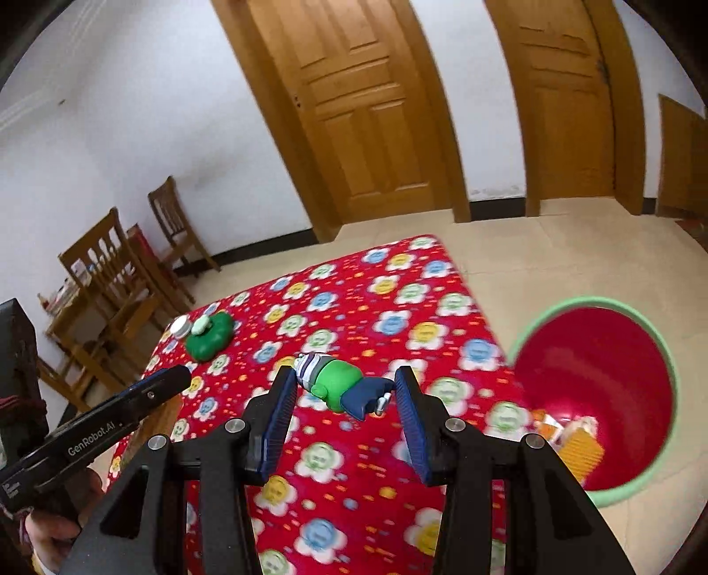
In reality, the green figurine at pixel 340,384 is 21 mm wide.
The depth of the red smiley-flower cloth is 169 mm.
